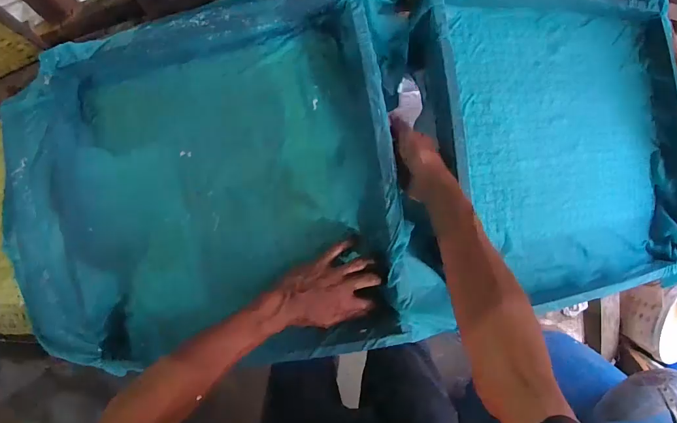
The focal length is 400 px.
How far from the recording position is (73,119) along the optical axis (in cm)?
52.5

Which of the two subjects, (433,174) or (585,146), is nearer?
(433,174)

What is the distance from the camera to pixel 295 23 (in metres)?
0.555

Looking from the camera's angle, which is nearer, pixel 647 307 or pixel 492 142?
pixel 492 142

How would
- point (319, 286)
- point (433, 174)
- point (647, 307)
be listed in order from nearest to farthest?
point (433, 174) → point (319, 286) → point (647, 307)

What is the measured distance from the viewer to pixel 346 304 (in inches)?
22.18

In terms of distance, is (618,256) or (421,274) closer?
(421,274)

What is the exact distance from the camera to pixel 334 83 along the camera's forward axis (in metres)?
0.574

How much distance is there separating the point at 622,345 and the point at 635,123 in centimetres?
119.7

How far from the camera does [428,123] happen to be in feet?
2.037

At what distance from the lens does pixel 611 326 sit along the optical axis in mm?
1231

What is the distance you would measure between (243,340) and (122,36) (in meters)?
0.458

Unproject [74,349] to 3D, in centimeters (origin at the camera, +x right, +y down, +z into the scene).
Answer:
(-43.2, 23.2, 52.4)

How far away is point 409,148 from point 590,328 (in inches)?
50.33

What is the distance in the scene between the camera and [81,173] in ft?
1.754

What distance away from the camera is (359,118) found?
581 millimetres

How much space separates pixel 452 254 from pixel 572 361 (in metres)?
0.896

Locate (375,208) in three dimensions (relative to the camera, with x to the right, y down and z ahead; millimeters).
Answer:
(52, -4, 558)

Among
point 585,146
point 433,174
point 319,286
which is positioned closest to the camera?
point 433,174

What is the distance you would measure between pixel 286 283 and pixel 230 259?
98mm

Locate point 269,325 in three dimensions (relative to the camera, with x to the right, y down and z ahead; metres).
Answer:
(-0.086, 0.145, 0.489)

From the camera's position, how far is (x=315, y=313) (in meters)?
0.536

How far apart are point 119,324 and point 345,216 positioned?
0.406m
